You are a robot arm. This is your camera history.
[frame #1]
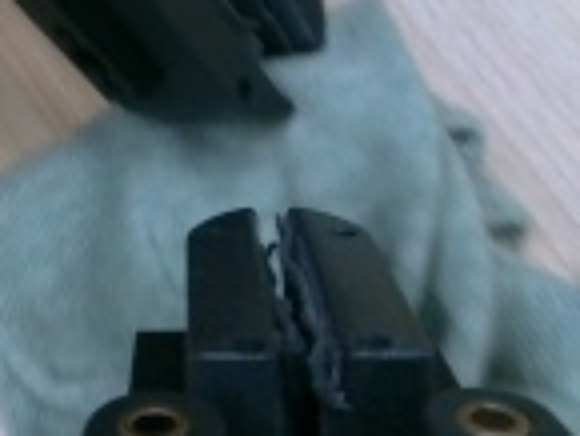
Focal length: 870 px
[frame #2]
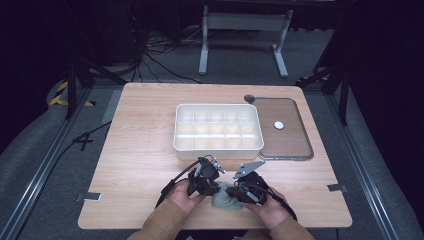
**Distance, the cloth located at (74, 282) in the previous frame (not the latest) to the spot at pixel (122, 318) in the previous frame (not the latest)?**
0.8 centimetres

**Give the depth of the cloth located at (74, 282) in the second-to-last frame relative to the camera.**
11.3 centimetres

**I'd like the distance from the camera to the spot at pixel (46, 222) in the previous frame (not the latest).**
11.7 centimetres

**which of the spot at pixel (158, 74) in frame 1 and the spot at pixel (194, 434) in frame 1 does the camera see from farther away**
the spot at pixel (158, 74) in frame 1

